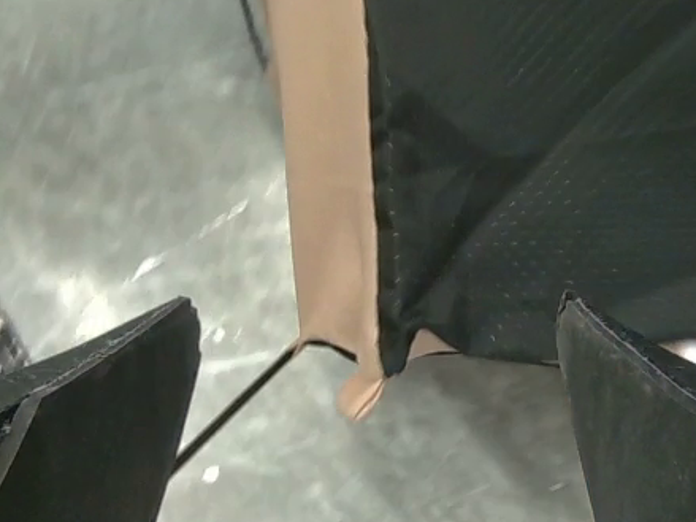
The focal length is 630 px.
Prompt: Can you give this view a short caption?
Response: A tan and black fabric item hangs between two dark gripper fingers above a grey floor.

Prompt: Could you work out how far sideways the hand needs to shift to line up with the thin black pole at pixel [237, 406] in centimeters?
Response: 12.2 to the left

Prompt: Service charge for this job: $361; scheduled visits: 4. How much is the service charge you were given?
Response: The service charge is $361.

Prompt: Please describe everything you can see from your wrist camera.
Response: I see a piece of fabric with a tan strip along one side and a dark, stitched or perforated panel beside it. A thin black rod or cord runs off from its lower corner, over a shiny grey floor. My two dark gripper fingers show at the left and right edges.

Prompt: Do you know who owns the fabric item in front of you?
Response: No, I can't tell from the photo.

